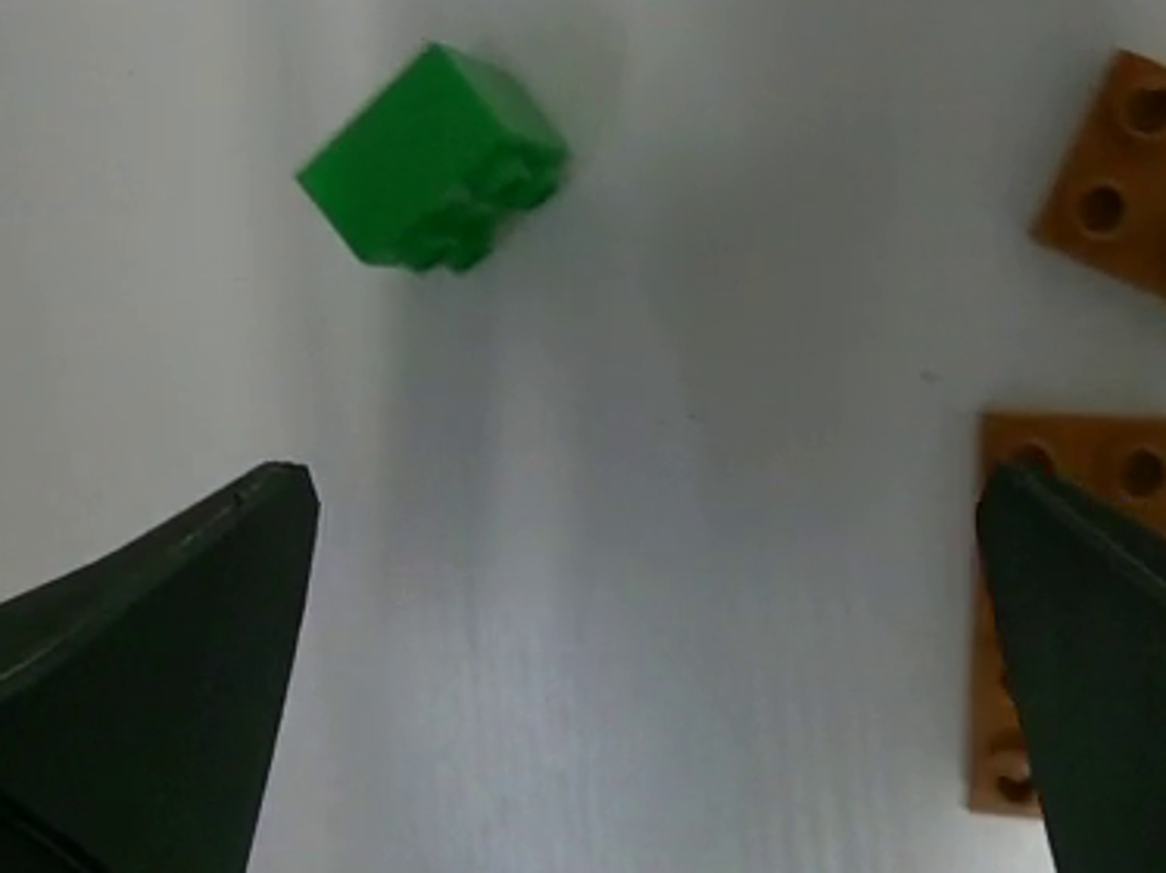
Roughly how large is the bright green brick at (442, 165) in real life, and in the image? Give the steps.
Physical size ≈ 3.8 cm
Endpoints: (354, 251), (522, 88)
Size in the image = sqrt((522 - 354)^2 + (251 - 88)^2) = 234 px
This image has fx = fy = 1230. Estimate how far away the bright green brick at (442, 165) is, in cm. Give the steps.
Distance from the camera = focal length * physical size / size in the image = 1230 * 3.8 / 234 = 20.0 cm
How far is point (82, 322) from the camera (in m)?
0.237
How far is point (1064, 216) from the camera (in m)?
0.186
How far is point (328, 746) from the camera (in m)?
0.226
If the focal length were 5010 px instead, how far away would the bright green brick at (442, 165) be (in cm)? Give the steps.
Distance from the camera = focal length * physical size / size in the image = 5010 * 3.8 / 234 = 81.4 cm
